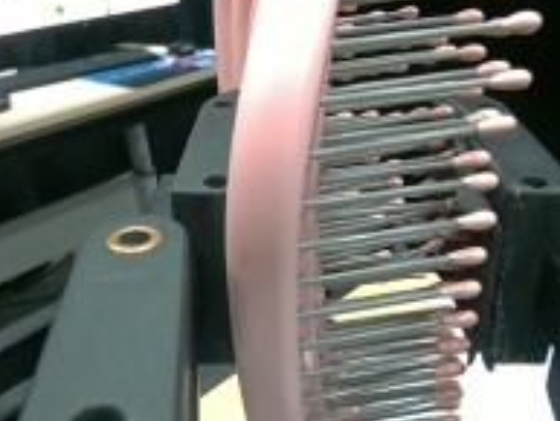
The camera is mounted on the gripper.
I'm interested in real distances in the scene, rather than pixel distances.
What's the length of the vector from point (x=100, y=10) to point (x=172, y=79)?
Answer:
About 1.5 feet.
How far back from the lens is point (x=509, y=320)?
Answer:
About 0.3 feet.
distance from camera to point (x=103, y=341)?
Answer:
About 0.2 feet.
